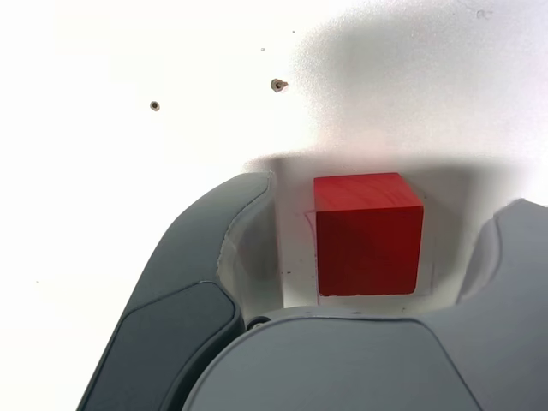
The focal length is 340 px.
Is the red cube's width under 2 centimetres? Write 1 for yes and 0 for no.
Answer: 0
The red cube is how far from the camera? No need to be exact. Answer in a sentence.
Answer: It's 13 centimetres away.
